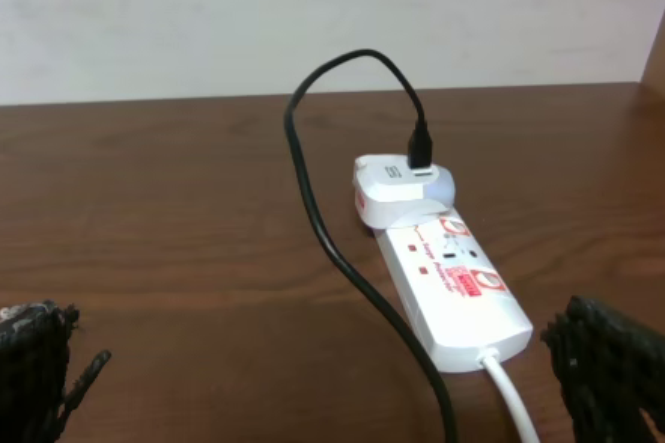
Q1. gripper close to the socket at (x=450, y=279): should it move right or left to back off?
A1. left

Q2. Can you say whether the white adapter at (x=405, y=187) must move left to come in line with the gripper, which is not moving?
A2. yes

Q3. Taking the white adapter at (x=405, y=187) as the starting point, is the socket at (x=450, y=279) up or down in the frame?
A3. down

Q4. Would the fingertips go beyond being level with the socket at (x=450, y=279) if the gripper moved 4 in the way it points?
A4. no

